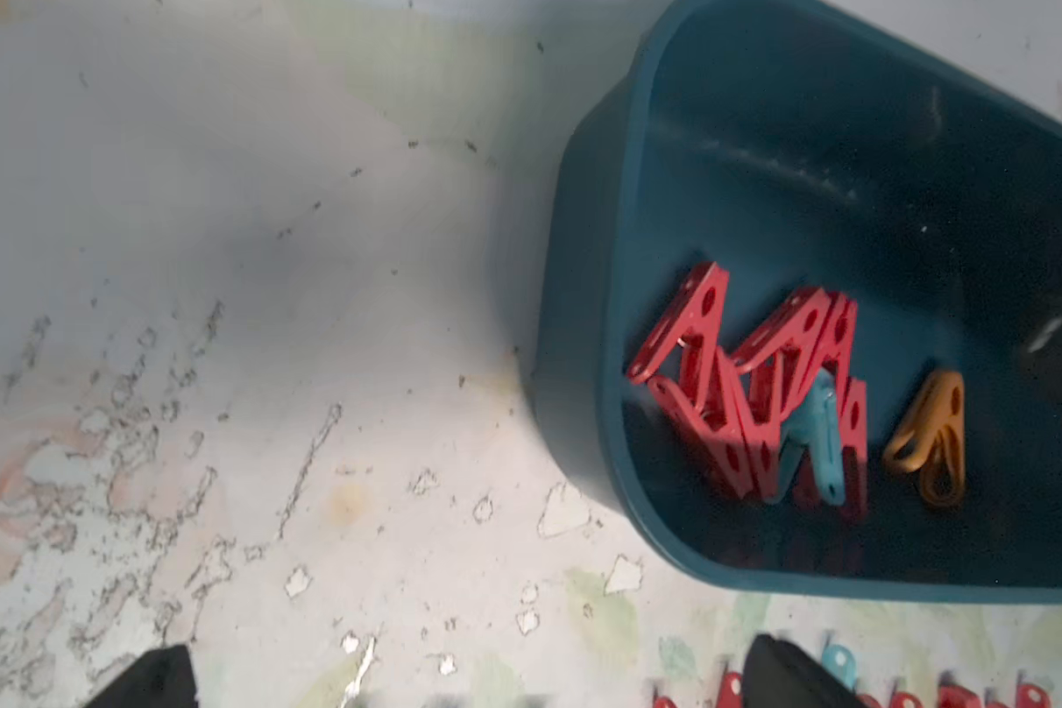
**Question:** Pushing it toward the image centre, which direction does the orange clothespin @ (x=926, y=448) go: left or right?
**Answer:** left

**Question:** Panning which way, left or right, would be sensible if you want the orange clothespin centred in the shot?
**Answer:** right

